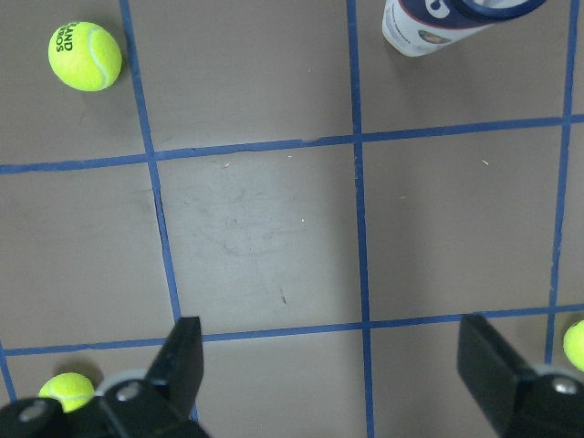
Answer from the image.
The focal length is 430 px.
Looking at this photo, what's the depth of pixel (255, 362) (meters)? 0.561 meters.
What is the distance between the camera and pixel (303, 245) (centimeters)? 52.1 centimeters.
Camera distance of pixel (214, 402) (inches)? 22.7 inches.
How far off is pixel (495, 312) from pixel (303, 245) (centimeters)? 26.2 centimeters.
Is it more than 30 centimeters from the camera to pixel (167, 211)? Yes.
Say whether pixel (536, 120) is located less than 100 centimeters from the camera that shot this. Yes.
